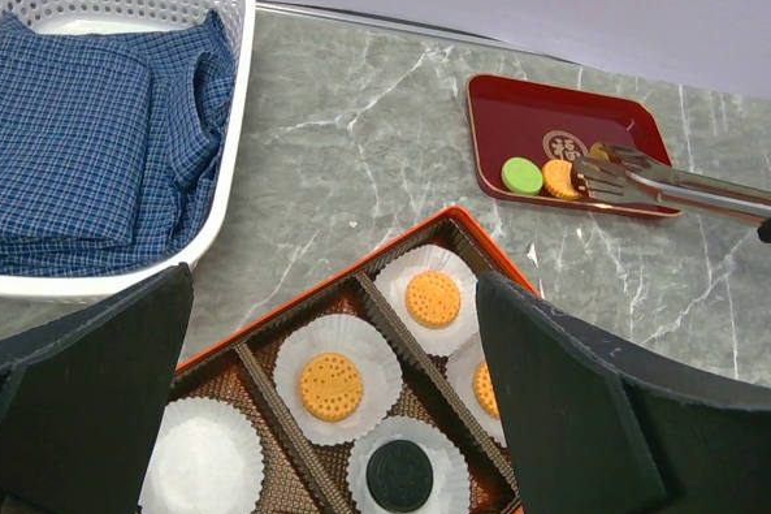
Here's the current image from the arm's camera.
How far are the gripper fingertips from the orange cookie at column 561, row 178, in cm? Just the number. 44.3
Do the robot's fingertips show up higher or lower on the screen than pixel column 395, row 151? lower
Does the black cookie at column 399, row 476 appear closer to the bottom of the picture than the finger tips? yes
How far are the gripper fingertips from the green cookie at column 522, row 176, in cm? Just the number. 42.0
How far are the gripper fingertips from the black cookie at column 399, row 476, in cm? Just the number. 26.2
